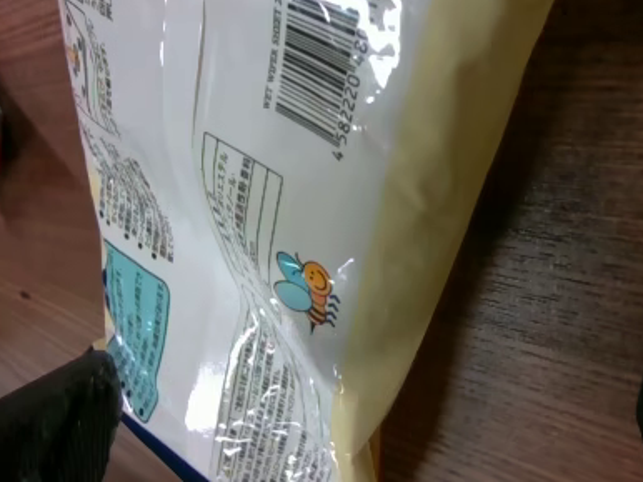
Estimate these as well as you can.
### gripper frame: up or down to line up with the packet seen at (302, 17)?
up

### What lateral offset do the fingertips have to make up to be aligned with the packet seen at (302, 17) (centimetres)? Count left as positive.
+1.1

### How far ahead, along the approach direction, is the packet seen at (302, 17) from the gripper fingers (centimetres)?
1.1

